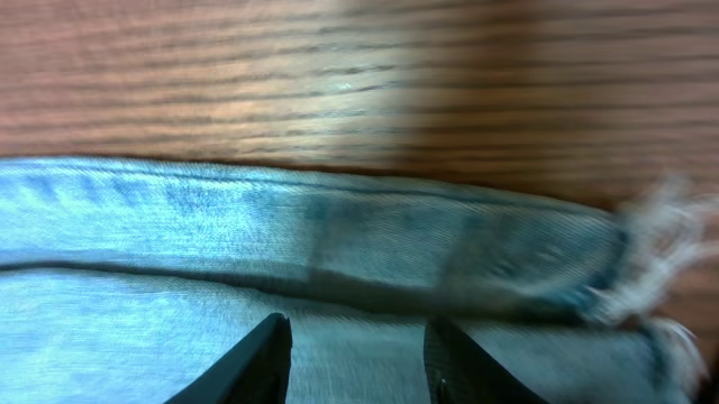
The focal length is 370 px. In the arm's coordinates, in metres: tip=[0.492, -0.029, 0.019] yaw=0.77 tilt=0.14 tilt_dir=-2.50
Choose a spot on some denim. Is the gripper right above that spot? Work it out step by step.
Denim: at (158, 251)
Going straight down, the gripper lands at: (365, 286)
Offset right in the image ≈ -0.070 m
Offset up in the image ≈ 0.005 m
Image right, in the arm's axes = (cos(yaw), sin(yaw)) = (cos(0.77), sin(0.77)) = (0.718, 0.696)
Image up, in the arm's axes = (-sin(yaw), cos(yaw)) = (-0.696, 0.718)
Move = offset right × image right + offset up × image up = -0.070 × (0.718, 0.696) + 0.005 × (-0.696, 0.718) = (-0.054, -0.045) m
Goal = tip + move = (0.492, -0.029) + (-0.054, -0.045) = (0.438, -0.074) m
Distance to move = √((-0.054)² + (-0.045)²) = 0.070 m
Lined up (within 0.02 m)? 0.070 ≥ 0.02, so no
